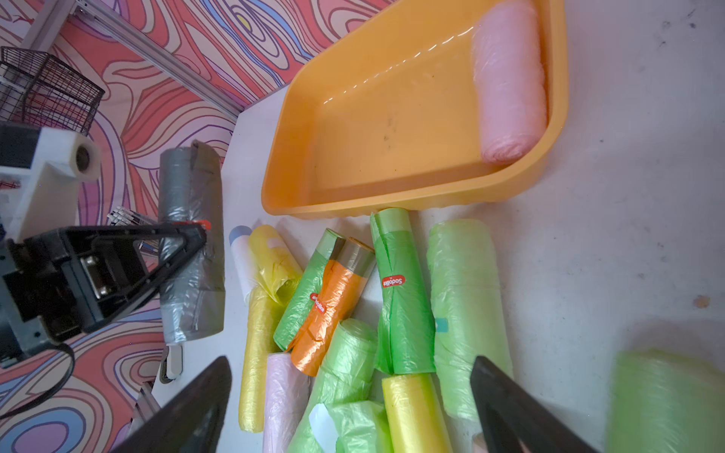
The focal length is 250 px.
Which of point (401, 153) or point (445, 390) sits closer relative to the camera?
point (445, 390)

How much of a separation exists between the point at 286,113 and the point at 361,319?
12.94 inches

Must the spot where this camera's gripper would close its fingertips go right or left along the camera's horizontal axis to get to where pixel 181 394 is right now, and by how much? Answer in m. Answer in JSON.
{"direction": "left", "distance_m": 0.049}

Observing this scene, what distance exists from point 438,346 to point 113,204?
0.733m

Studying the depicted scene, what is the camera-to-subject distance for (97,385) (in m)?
0.558

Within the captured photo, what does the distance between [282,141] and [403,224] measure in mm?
260

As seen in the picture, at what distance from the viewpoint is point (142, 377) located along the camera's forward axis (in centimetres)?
61.8

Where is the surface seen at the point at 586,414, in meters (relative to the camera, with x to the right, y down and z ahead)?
(0.159, 0.118, 0.170)

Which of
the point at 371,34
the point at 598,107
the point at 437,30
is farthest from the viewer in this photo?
the point at 371,34

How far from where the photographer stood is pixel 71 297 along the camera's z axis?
0.167 m

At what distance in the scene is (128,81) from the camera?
601 mm

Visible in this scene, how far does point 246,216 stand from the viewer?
546 mm

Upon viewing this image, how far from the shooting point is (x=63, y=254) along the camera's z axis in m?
0.164

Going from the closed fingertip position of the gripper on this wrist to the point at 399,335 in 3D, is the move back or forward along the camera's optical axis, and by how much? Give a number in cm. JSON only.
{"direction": "forward", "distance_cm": 12.7}

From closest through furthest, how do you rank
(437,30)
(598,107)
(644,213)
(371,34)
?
(644,213), (598,107), (437,30), (371,34)

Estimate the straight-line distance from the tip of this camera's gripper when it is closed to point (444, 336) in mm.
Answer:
129

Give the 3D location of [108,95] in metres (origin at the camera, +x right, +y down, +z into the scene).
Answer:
(-0.546, -0.277, 0.575)

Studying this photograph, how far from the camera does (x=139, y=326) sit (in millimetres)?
615

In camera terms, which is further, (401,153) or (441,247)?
(401,153)

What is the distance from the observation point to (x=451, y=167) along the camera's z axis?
0.280 m

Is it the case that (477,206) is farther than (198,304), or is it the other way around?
(477,206)

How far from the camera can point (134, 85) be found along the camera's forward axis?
2.001 ft

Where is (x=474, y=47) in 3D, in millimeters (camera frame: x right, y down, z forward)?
(130, -173, 262)

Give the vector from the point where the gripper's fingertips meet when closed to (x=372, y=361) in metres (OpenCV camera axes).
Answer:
(0.021, 0.072, 0.152)

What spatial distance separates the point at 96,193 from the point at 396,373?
71.4cm

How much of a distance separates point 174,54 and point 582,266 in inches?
35.11

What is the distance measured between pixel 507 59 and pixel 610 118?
94 millimetres
